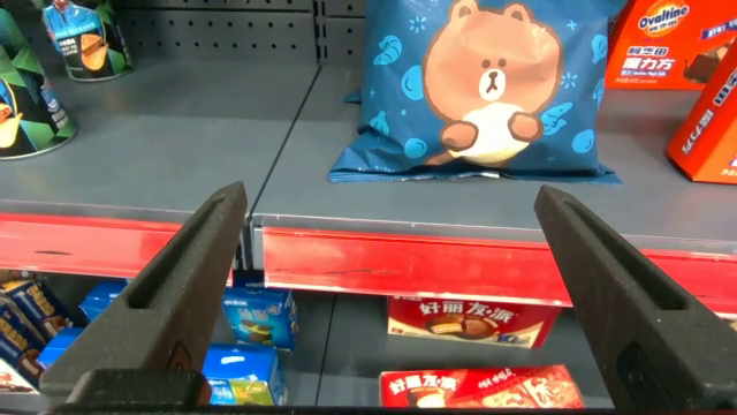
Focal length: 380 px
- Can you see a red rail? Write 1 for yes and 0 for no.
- 1
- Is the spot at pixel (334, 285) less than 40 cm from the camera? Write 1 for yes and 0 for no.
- 1
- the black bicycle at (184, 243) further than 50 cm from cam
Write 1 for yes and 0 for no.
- The camera can't see the black bicycle from here.
